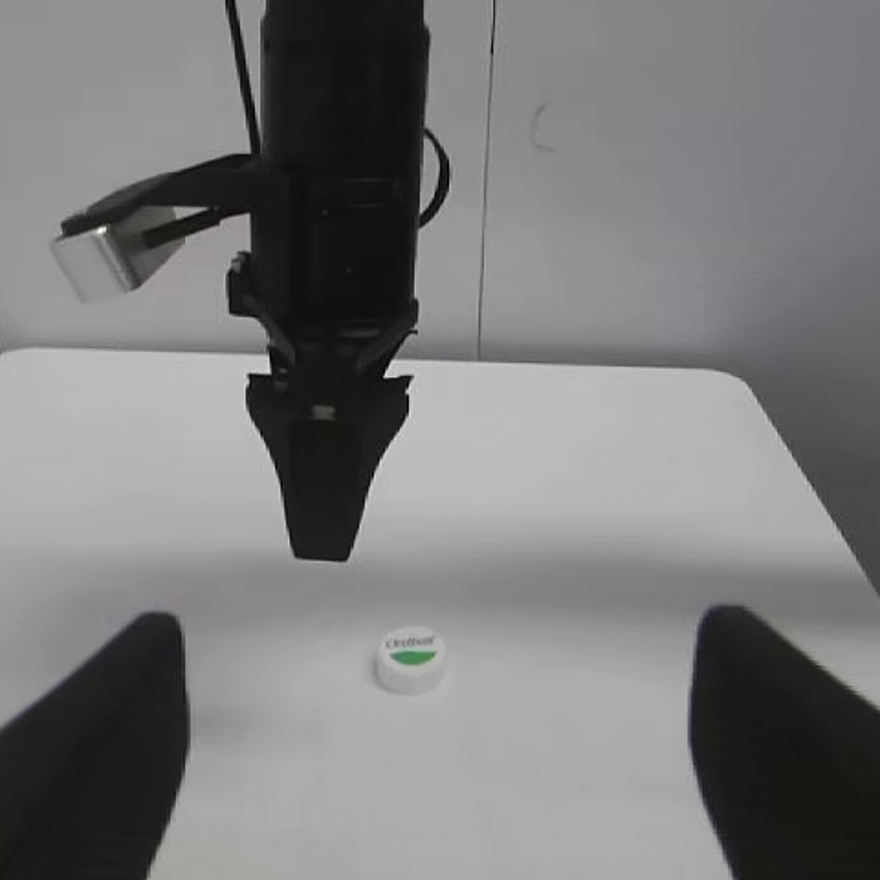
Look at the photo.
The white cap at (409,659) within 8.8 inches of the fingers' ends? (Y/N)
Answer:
N.
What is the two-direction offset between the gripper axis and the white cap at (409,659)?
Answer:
Left by 0.4 inches; down by 6.9 inches.
